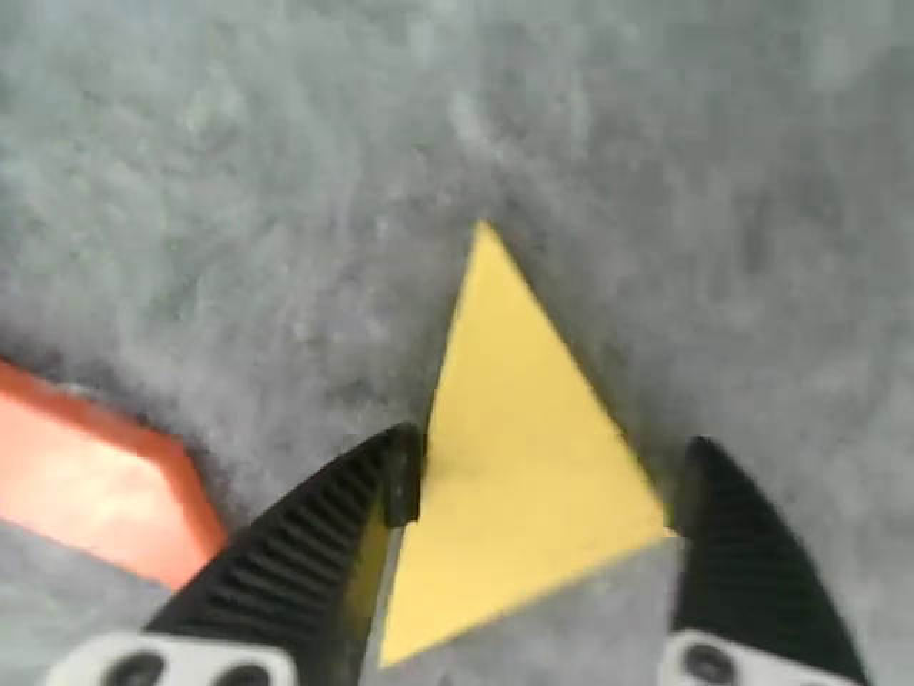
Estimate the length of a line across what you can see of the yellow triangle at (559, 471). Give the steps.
Actual size ≈ 4.2 cm
Edge pixels: (429, 442), (652, 492)
Apparent size = √((652 − 429)² + (492 − 442)²) = 229 px
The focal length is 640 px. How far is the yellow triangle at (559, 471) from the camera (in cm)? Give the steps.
Distance = focal length × actual size / apparent size = 640 × 4.2 / 229 = 11.7 cm
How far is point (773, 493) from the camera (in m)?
0.128
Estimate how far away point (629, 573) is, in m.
0.137
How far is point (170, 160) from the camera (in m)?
0.103
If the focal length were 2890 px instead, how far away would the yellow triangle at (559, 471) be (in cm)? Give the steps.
Distance = focal length × actual size / apparent size = 2890 × 4.2 / 229 = 53.0 cm
